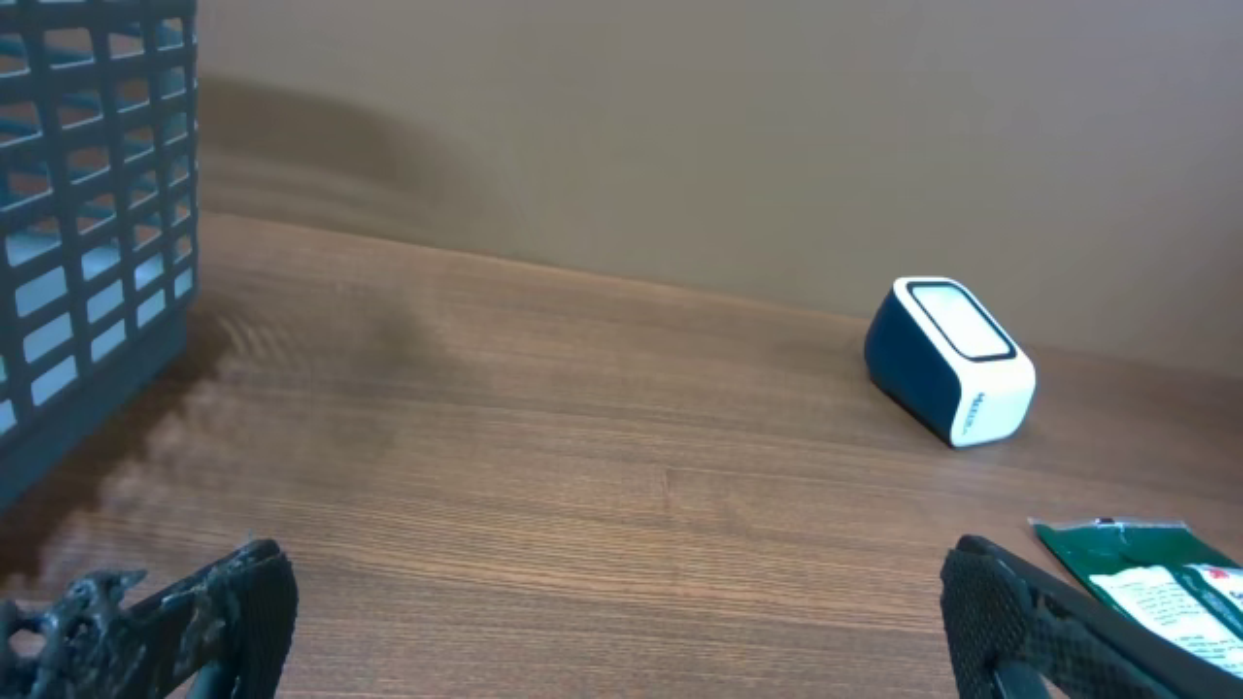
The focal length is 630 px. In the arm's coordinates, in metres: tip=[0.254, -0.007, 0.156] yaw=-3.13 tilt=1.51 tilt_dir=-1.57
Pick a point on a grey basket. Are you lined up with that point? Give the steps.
Grey basket: pixel (98, 55)
Going straight down, the gripper lands: below the image
Gap right in the image ≈ -0.223 m
Gap up in the image ≈ 0.220 m
Image right, in the arm's axes = (cos(yaw), sin(yaw)) = (cos(-3.13), sin(-3.13)) = (-1.000, -0.012)
Image up, in the arm's axes = (-sin(yaw), cos(yaw)) = (0.012, -1.000)
Move = gap right × image right + gap up × image up = -0.223 × (-1.000, -0.012) + 0.220 × (0.012, -1.000) = (0.226, -0.217) m
Target = tip + move = (0.254, -0.007) + (0.226, -0.217) = (0.480, -0.224) m
Length of the move = √(0.226² + (-0.217)²) = 0.313 m
Lined up (within 0.02 m)? 0.313 ≥ 0.02, so no
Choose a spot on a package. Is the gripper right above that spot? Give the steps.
Package: pixel (1141, 564)
Going straight down, the gripper lands: below the image
Gap right in the image ≈ 0.357 m
Gap up in the image ≈ 0.201 m
Image right, in the arm's axes = (cos(yaw), sin(yaw)) = (cos(-3.13), sin(-3.13)) = (-1.000, -0.012)
Image up, in the arm's axes = (-sin(yaw), cos(yaw)) = (0.012, -1.000)
Move = gap right × image right + gap up × image up = 0.357 × (-1.000, -0.012) + 0.201 × (0.012, -1.000) = (-0.355, -0.205) m
Target = tip + move = (0.254, -0.007) + (-0.355, -0.205) = (-0.101, -0.212) m
Length of the move = √((-0.355)² + (-0.205)²) = 0.410 m
Lined up (within 0.02 m)? 0.410 ≥ 0.02, so no
